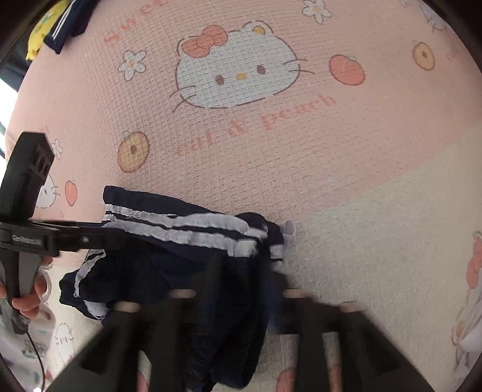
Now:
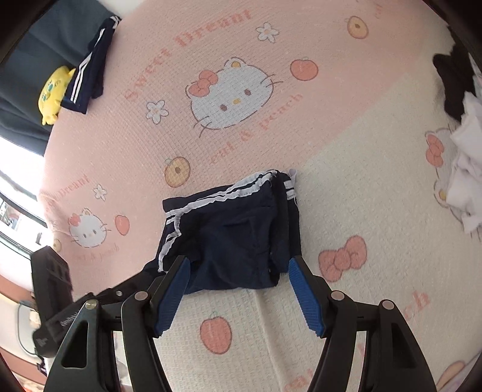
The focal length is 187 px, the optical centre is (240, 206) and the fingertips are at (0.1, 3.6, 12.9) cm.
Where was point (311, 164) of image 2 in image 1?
[323, 222]
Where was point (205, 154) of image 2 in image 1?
[171, 138]
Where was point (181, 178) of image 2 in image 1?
[135, 162]
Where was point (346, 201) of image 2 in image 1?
[346, 297]
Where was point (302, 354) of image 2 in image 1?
out of view
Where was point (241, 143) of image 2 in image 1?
[226, 137]
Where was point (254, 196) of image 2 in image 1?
[211, 252]
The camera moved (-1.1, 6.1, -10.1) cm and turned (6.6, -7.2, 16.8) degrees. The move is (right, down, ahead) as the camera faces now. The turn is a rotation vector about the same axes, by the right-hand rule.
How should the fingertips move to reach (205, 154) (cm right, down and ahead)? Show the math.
Same point in image 1: (171, 138)
Lens distortion: significant, but it mostly cancels in the depth
With the camera's turn undone = (171, 138) rotated by (-6.6, 7.2, -16.8) degrees = (186, 181)
Shift in y = 181 - 154 = 27 px
Pixels from centre = 181 - 206 = -25 px
Depth = (focal length * move down - pixels from centre * move ahead) / shift = (187 * 6.1 - (-25) * (-10.1)) / 27 = (1140.7 - 252.5) / 27 = 888.2 / 27 = 32.9 cm
Right of the camera ≈ -6.5 cm
Down from the camera ≈ -9.5 cm
Offset = (right, down, depth) - fingertips = (-6.5, -9.5, 32.9) - (0.1, 3.6, 12.9) = (-6.6, -13.1, 20.0) cm
Between the fingers? no
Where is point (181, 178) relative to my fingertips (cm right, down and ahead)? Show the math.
Same point in image 1: (135, 162)
Lens distortion: significant, but it mostly cancels in the depth
With the camera's turn undone = (135, 162) rotated by (-6.6, 7.2, -16.8) degrees = (160, 212)
Shift in y = 212 - 178 = 34 px
Pixels from centre = 212 - 206 = 6 px
Depth = (focal length * move down - pixels from centre * move ahead) / shift = (187 * 6.1 - 6 * (-10.1)) / 34 = (1140.7 - (-60.6)) / 34 = 1201.3 / 34 = 35.3 cm
Right of the camera ≈ -11.6 cm
Down from the camera ≈ -5.6 cm
Offset = (right, down, depth) - fingertips = (-11.6, -5.6, 35.3) - (0.1, 3.6, 12.9) = (-11.7, -9.2, 22.4) cm
Between the fingers? no
